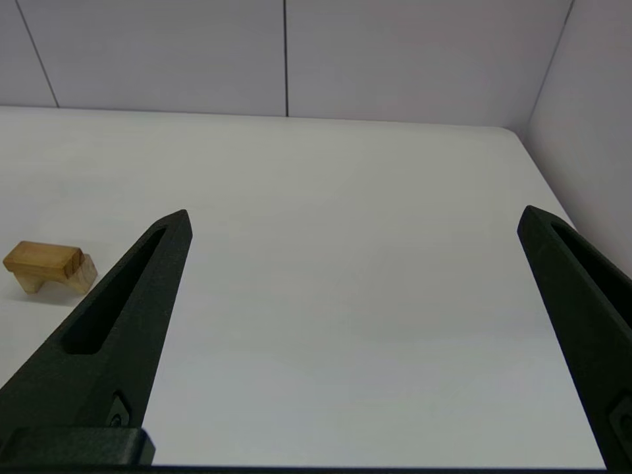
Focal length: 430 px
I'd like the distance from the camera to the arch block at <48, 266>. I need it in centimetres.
approx. 36.1cm
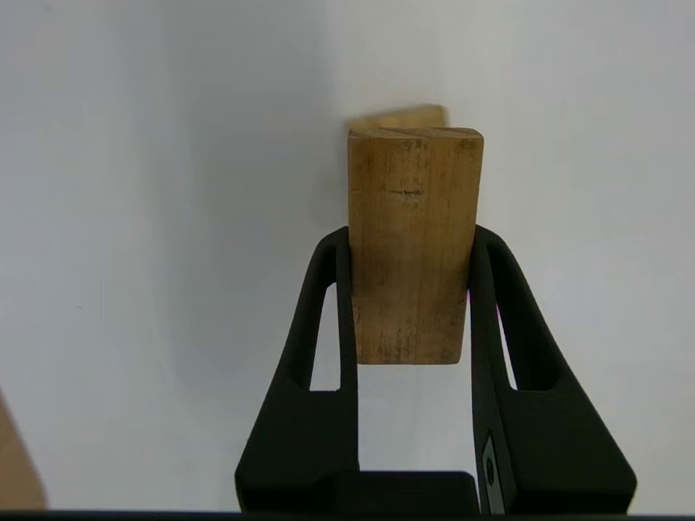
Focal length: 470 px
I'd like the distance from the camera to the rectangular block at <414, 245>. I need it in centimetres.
approx. 12.0cm
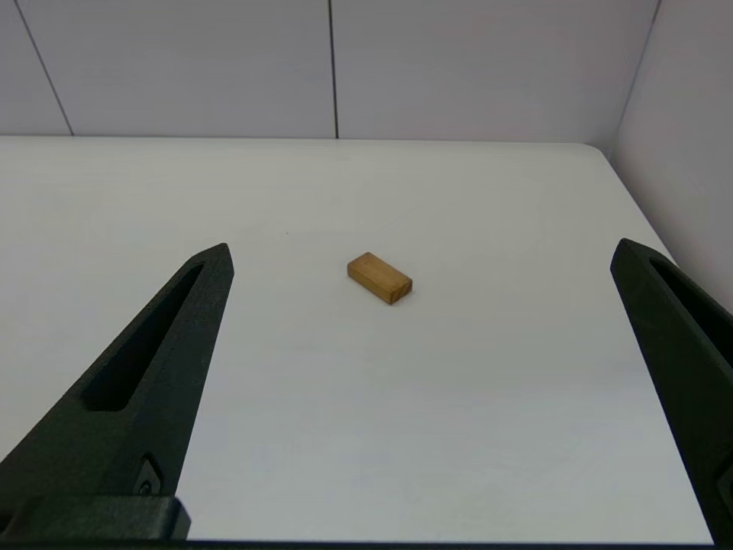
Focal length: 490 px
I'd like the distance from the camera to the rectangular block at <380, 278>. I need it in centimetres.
approx. 44.1cm
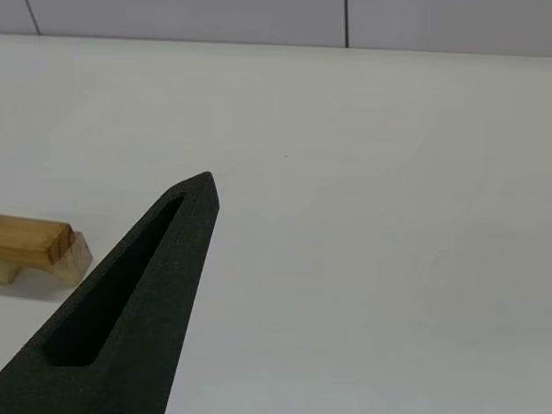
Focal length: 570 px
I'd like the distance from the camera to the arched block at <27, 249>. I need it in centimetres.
approx. 39.9cm
